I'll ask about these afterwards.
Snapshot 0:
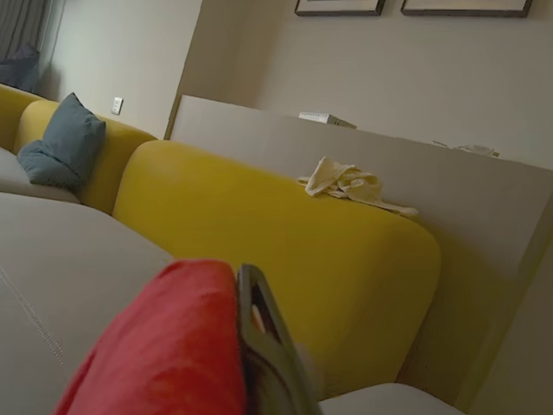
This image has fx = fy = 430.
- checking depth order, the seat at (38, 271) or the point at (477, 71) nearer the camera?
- The seat at (38, 271)
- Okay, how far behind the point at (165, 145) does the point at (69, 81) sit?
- 1.03 metres
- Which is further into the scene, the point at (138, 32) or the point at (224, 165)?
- The point at (138, 32)
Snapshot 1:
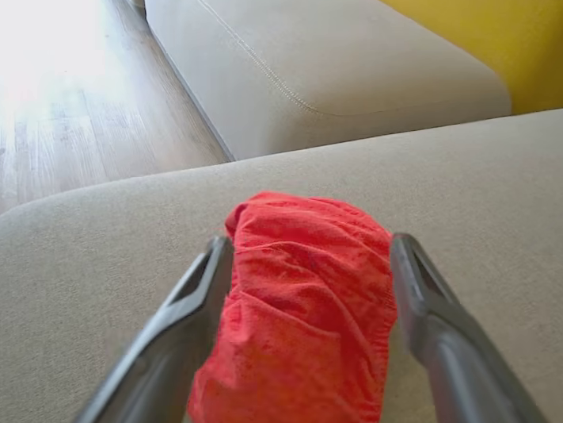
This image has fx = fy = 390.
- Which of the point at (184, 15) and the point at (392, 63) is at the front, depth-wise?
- The point at (392, 63)
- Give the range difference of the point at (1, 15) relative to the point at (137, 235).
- 1.13 metres
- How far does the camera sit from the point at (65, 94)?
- 1.16 metres
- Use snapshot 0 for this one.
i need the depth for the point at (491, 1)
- 1.36 metres
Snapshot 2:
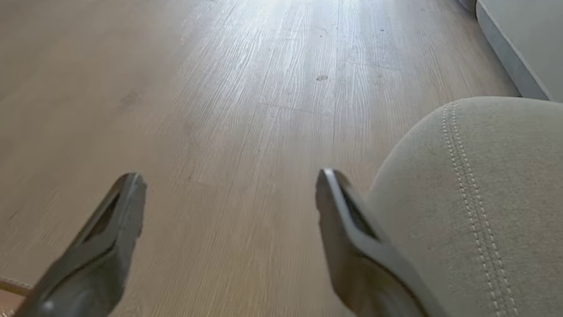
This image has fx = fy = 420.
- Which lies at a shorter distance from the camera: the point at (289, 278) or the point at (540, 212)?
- The point at (540, 212)
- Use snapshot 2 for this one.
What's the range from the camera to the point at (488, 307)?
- 0.28 metres
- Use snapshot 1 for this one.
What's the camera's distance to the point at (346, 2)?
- 0.91 metres
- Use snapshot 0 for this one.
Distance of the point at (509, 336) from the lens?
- 1.23 metres
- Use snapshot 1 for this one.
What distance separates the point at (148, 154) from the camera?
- 1.01 metres
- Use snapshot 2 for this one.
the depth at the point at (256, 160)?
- 0.82 metres
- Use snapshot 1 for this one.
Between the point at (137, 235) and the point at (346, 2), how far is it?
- 0.81 metres
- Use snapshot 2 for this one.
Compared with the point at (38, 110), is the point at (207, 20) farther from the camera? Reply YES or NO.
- YES
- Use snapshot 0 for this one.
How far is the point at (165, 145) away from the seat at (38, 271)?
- 0.76 metres
